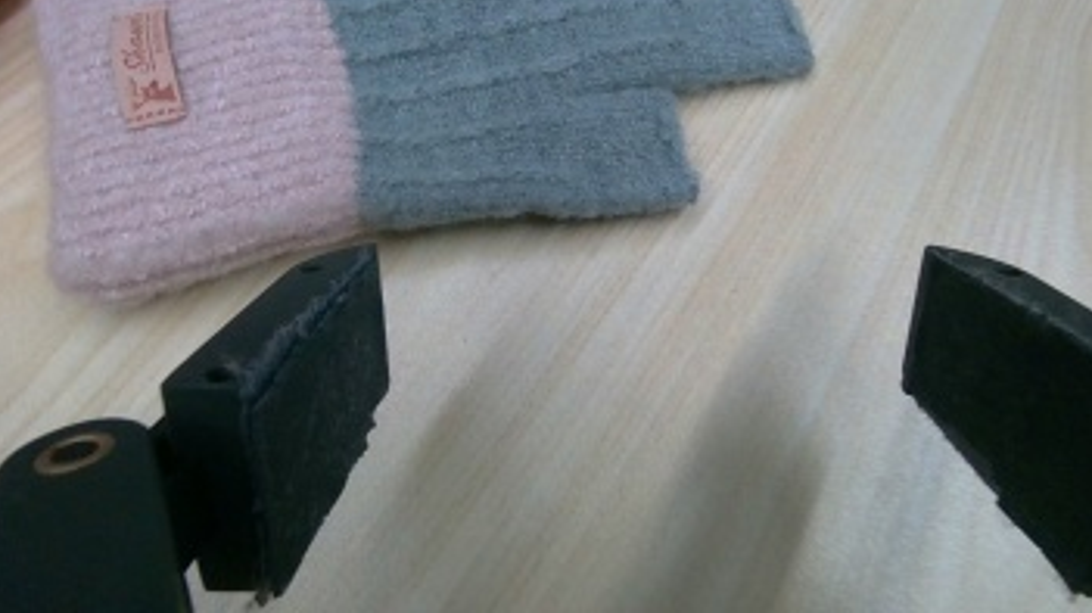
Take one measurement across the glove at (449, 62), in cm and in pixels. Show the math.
True span ≈ 15.3 cm
Opposite edges: (55, 128), (792, 6)
Span in the image = √((792 − 55)² + (128 − 6)²) = 747 px
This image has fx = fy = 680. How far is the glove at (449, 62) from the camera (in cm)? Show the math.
Depth = focal length × true span / span in the image = 680 × 15.3 / 747 = 13.9 cm
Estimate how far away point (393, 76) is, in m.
0.139
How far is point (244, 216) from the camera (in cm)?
11.8
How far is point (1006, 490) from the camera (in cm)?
7.6
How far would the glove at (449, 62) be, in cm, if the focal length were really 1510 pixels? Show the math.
Depth = focal length × true span / span in the image = 1510 × 15.3 / 747 = 30.9 cm
